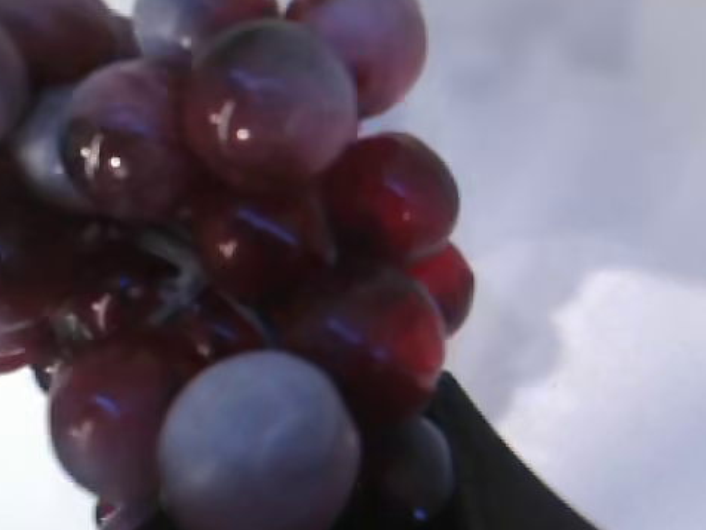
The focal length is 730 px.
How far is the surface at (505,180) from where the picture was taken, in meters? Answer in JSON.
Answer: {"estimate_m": 0.152}
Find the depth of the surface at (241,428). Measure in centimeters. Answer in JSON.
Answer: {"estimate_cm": 6.5}
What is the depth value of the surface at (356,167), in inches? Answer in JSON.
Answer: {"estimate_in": 3.5}
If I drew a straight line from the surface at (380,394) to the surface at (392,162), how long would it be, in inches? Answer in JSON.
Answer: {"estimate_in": 1.1}
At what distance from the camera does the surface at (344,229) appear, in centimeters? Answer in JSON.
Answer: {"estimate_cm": 9.1}
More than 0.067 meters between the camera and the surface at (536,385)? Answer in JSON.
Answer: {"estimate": true}
